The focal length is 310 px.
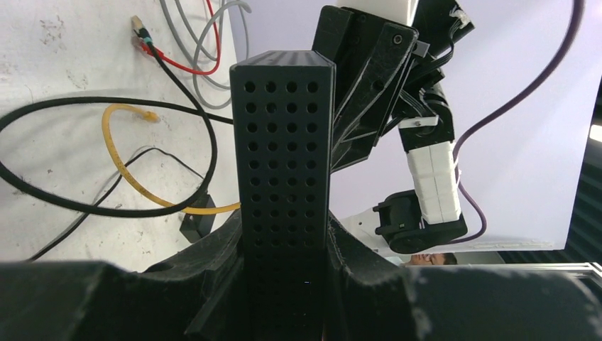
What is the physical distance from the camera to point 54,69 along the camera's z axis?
298 mm

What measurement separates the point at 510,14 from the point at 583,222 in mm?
2733

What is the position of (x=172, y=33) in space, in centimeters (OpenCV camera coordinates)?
(-20.9, -23.4, 50.5)

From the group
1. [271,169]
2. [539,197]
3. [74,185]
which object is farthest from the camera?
[539,197]

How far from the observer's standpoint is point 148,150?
0.424 metres

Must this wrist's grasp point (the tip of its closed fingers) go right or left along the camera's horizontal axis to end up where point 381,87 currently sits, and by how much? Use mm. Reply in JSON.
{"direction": "right", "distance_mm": 62}

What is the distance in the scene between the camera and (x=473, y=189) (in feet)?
3.047

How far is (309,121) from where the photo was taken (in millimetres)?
78

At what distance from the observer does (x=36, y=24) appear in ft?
0.932

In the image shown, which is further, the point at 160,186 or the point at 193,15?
the point at 193,15

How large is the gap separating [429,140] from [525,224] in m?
0.851

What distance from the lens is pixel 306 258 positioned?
8.0 cm

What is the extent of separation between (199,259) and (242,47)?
2.638 ft

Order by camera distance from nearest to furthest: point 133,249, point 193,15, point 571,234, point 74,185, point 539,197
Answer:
point 74,185, point 133,249, point 193,15, point 539,197, point 571,234

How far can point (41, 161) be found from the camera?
0.281 metres

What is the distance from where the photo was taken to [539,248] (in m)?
0.978

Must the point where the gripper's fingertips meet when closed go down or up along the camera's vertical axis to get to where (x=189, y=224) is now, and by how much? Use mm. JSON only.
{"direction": "down", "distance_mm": 64}

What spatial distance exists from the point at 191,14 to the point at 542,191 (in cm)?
105.1

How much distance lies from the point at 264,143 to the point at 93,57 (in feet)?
1.214

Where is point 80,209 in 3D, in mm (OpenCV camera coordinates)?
(-217, 34, 301)

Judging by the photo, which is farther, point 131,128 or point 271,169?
point 131,128

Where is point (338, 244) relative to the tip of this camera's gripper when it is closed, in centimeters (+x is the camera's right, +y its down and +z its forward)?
(1.7, 0.4, -5.7)

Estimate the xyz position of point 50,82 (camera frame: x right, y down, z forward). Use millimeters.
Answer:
(-240, -89, 294)

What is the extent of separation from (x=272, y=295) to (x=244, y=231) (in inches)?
0.82

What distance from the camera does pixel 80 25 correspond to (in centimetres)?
33.1

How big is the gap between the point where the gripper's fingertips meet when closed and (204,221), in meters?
0.401
